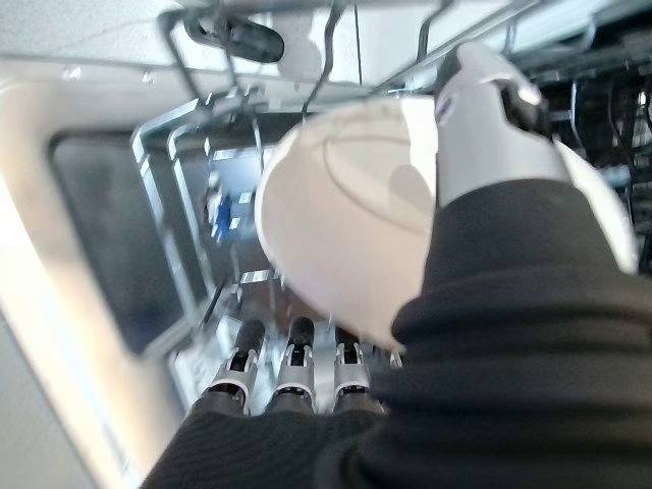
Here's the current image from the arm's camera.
I want to know how far point (182, 402) is from point (38, 240). Measure in cm. Round it. Don't use digits.
Seventeen centimetres.
I need the depth offset of point (182, 402) relative to point (131, 280), please. Measure in cm. Round it. Don't use digits.
Four centimetres.
At what distance from the camera does point (38, 240) appear? Measure in cm. Round it. Don't use digits.
Eighteen centimetres.
